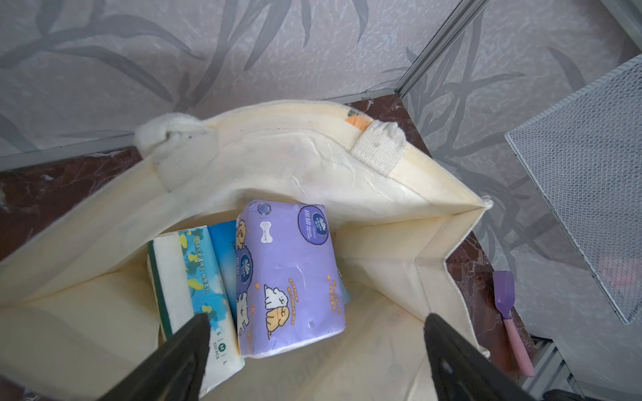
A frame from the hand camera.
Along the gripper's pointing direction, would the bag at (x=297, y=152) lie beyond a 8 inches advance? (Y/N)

N

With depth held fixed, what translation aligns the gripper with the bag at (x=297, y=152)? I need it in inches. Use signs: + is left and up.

0.8, 1.1

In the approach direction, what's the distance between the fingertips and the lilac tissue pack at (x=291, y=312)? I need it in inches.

3.0

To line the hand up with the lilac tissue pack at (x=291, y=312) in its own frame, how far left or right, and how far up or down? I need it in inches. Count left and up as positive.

1.0, -3.6

